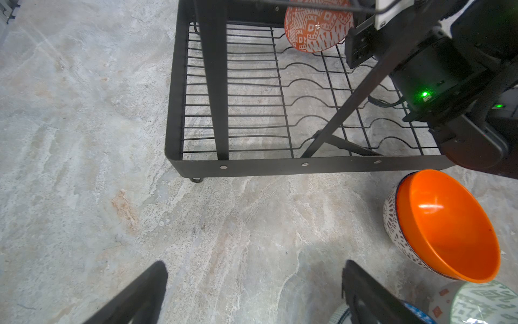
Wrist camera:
Q1. side-to-side offset of the lattice bowl at pixel (392, 224) from fingertips
Report lengths in m.
A1. Right by 0.165 m.

Q2. side-to-side offset of the red-orange-and-white patterned bowl at pixel (316, 25) from fingertips
Report lengths in m.
A2. Right by 0.101 m.

Q3. side-to-side offset of the orange bowl at pixel (448, 224) from fingertips
Report lengths in m.
A3. Right by 0.252 m.

Q4. Along the direction of approach, how far does the lattice bowl at pixel (392, 224) lie ahead of the tips? Report lengths in m.
A4. 0.099 m.

Q5. would 0.5 m of forward travel leave the gripper short of the red-orange-and-white patterned bowl at pixel (316, 25)
A5. No.

Q6. How far ahead, along the approach direction, is the orange bowl at pixel (448, 224) from the gripper fingers? Report lengths in m.
A6. 0.112 m.

